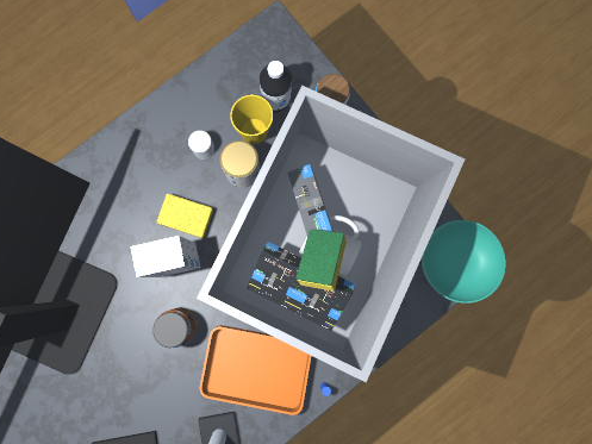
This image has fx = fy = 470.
1. which of the box @ (291, 294) and pixel (427, 135) does the camera see from farther away
Farther: pixel (427, 135)
2. which of pixel (293, 269) and the bowl @ (463, 261) does the camera see from farther away
Farther: the bowl @ (463, 261)
3. Quick one: depth of the sponge @ (185, 216), in cm?
Close to 96.3 centimetres.
